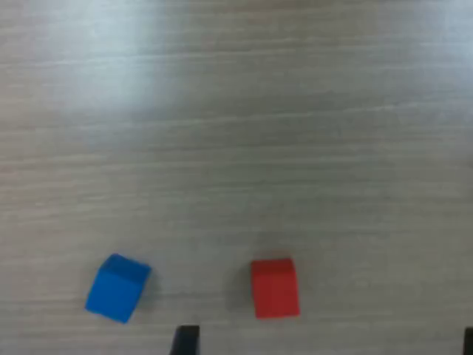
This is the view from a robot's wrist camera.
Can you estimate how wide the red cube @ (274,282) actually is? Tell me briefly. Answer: Close to 2.5cm.
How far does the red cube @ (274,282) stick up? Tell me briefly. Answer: It's 2.6cm tall.
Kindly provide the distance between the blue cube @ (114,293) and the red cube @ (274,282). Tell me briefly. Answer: Roughly 8.8cm.
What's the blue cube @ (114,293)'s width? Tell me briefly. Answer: 2.6cm wide.
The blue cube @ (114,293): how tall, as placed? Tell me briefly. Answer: It stands 2.8cm high.
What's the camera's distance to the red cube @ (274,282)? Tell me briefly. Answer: The red cube @ (274,282) sits about 25.1cm away.
